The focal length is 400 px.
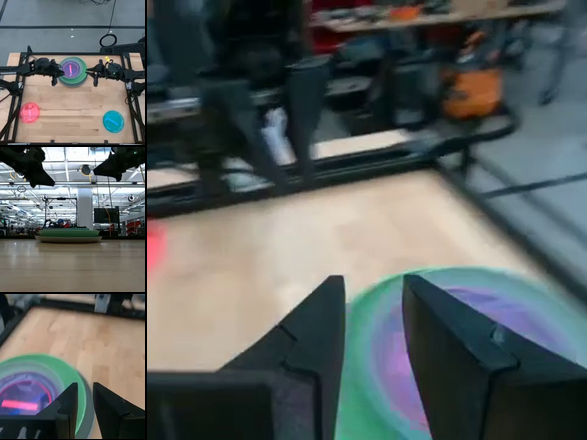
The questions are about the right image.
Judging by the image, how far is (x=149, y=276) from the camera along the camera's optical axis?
46.4cm

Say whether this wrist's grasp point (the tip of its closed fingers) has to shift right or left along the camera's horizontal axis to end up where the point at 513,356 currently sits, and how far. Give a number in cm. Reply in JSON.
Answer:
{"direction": "right", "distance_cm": 2.3}

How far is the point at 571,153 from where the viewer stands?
2.606 m

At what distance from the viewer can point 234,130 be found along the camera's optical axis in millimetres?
251

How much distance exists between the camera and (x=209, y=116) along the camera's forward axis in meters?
0.248

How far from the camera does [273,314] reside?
41.6 centimetres

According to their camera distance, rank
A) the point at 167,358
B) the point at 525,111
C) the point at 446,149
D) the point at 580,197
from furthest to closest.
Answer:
the point at 525,111 → the point at 580,197 → the point at 446,149 → the point at 167,358

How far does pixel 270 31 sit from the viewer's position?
26.0 cm

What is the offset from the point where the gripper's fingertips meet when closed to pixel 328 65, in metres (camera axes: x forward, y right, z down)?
(0.168, -0.028, -0.128)

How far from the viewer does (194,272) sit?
0.469 m

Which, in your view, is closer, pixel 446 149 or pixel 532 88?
pixel 446 149

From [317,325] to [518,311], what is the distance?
339 millimetres

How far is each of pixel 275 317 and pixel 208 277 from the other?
0.366ft

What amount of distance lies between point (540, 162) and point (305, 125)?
2535 millimetres

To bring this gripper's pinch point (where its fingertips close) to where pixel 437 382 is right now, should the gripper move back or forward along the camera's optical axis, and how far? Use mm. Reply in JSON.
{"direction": "back", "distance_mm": 29}

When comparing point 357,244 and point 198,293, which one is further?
point 357,244

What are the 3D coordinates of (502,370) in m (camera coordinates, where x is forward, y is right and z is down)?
(0.060, 0.020, 0.022)

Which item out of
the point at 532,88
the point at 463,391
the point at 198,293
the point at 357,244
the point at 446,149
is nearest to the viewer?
the point at 463,391

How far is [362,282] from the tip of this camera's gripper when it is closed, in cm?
35.4

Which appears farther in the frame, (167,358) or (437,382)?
(167,358)

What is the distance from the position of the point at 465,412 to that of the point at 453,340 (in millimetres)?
12

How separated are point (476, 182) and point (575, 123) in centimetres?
120.8

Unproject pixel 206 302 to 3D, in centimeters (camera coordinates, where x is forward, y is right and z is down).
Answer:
(43.0, -18.2, 9.3)

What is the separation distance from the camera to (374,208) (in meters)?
0.588

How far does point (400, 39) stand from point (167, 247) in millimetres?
3014

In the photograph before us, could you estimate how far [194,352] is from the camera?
0.374 metres

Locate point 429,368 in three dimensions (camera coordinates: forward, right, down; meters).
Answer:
(0.085, 0.013, 0.032)
